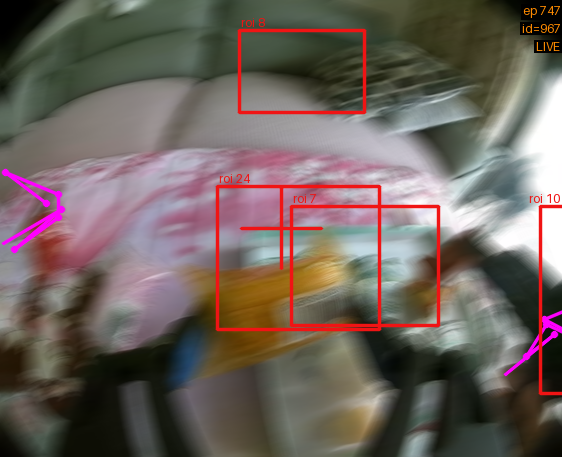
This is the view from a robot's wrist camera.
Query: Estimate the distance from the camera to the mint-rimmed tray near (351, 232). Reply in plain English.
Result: It's 9.1 in away.
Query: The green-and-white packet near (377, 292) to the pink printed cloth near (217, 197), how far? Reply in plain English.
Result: About 8.1 in.
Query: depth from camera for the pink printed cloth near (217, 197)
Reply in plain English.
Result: The pink printed cloth near (217, 197) sits about 9.8 in away.
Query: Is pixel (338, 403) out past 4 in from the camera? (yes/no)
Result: yes
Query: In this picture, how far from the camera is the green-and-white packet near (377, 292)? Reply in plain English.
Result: Somewhere near 7.4 in.
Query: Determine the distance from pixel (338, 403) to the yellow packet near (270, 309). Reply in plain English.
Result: About 5.6 in, straight-line.
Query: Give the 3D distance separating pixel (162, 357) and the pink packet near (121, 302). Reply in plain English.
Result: Best guess: 4.5 in.
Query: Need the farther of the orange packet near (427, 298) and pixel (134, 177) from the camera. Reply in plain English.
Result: That's pixel (134, 177).
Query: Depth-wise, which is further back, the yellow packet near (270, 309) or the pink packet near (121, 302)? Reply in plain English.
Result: Farther: the pink packet
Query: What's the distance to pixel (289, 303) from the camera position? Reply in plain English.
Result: Approximately 3.5 in.
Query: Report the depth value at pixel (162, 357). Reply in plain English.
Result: I'd say 2.4 in.
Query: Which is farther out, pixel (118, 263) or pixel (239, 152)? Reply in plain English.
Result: Farther: pixel (239, 152)
